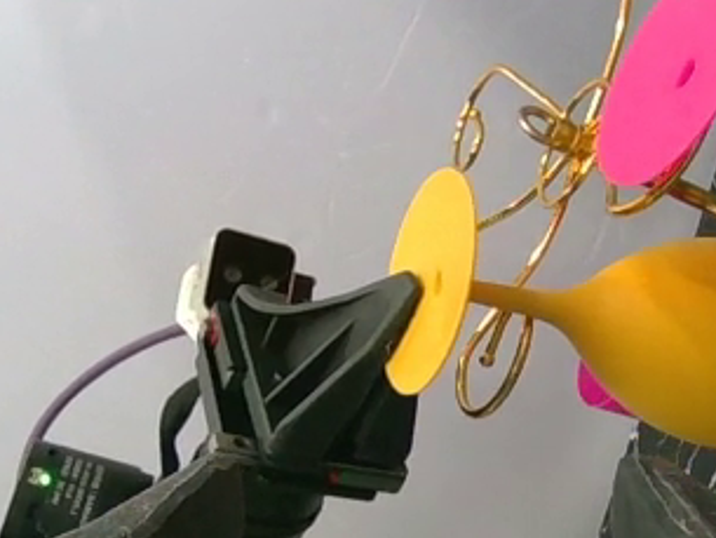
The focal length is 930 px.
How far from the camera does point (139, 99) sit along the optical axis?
804mm

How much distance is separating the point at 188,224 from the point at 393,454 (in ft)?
1.647

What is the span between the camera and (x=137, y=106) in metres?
0.804

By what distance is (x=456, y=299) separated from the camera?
0.279m

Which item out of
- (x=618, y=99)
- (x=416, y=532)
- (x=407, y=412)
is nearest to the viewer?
(x=618, y=99)

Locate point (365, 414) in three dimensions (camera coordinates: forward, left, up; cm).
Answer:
(33.5, -0.3, -5.3)

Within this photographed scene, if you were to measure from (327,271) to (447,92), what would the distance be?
195 mm

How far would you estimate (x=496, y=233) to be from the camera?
2.828ft

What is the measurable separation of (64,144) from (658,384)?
60.7cm

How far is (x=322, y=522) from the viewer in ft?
2.731

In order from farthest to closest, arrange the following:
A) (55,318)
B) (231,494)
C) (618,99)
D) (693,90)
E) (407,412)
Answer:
(55,318)
(407,412)
(618,99)
(693,90)
(231,494)

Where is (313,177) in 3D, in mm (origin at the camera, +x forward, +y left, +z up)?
(833, 37, 78)

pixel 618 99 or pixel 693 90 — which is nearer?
pixel 693 90

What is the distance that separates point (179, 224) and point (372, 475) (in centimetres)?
50.0

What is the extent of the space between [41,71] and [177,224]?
156mm

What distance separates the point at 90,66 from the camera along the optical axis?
2.615 ft

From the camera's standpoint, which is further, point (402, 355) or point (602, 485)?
point (602, 485)

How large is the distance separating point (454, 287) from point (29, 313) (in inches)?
23.09

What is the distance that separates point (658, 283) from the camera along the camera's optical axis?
1.012ft

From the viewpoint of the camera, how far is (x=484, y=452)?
0.864 m

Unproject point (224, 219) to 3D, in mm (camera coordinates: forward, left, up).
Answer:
(818, 112, 40)

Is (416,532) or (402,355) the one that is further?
(416,532)

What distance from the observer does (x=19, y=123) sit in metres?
0.786
